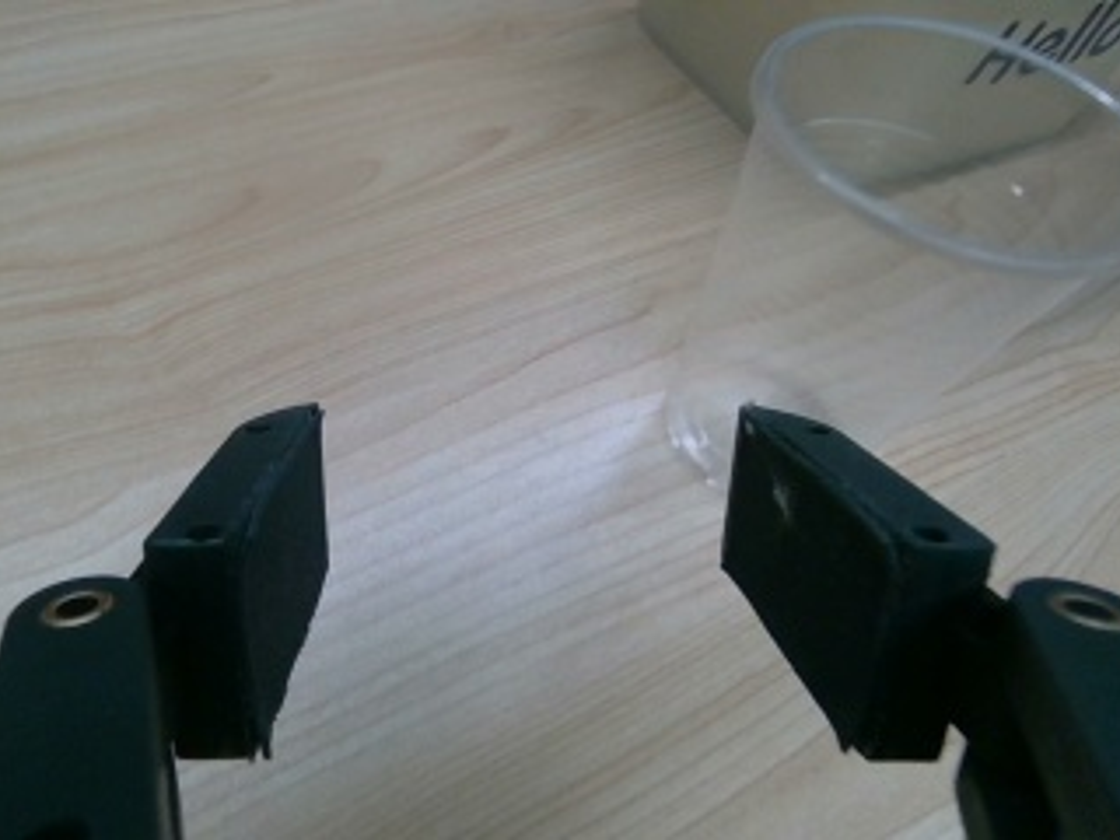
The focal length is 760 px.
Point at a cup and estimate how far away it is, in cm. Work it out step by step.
Pixel: (852, 274)
Edges: (763, 62), (971, 369)
Span in the image = √((971 - 763)² + (369 - 62)²) = 371 px
Real span ≈ 6.8 cm
Distance = focal length · real span / span in the image = 760 · 6.8 / 371 = 13.9 cm
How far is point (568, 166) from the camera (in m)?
0.266
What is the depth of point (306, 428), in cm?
9.6
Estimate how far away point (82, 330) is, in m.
0.210
